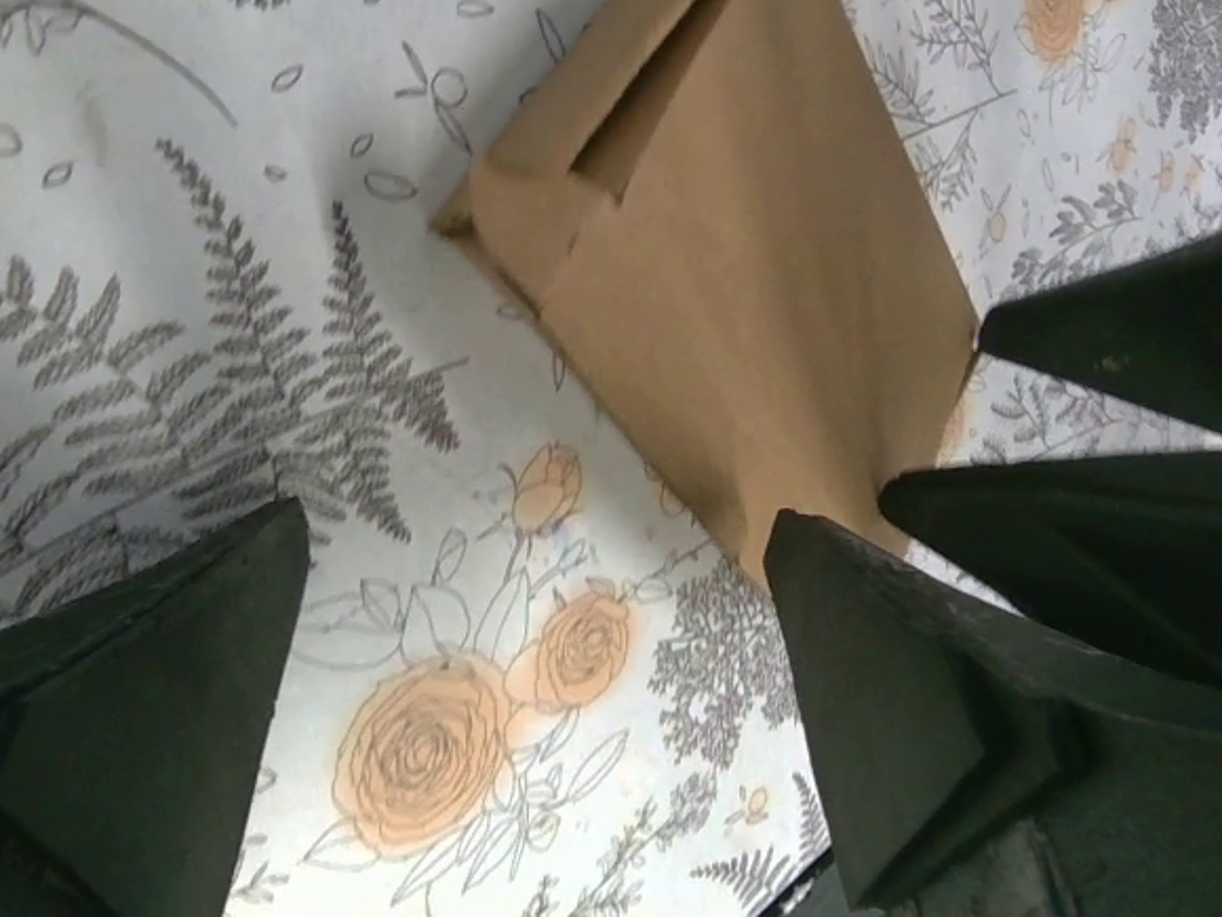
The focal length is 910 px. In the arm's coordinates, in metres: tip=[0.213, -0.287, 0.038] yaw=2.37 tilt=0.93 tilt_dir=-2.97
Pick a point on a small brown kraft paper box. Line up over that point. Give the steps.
Small brown kraft paper box: pixel (692, 205)
Where the gripper would land: (443, 499)
Error right in the image: about 0.024 m
Error up in the image: about 0.053 m
Image right, in the arm's axes = (cos(yaw), sin(yaw)) = (cos(2.37), sin(2.37)) = (-0.717, 0.697)
Image up, in the arm's axes = (-sin(yaw), cos(yaw)) = (-0.697, -0.717)
Move = error right * image right + error up * image up = 0.024 * (-0.717, 0.697) + 0.053 * (-0.697, -0.717) = (-0.054, -0.021) m
Target = tip + move = (0.213, -0.287) + (-0.054, -0.021) = (0.159, -0.308) m
Length of the move = sqrt((-0.054)^2 + (-0.021)^2) = 0.058 m
Lined up already (within 0.02 m)? 0.058 >= 0.02, so no
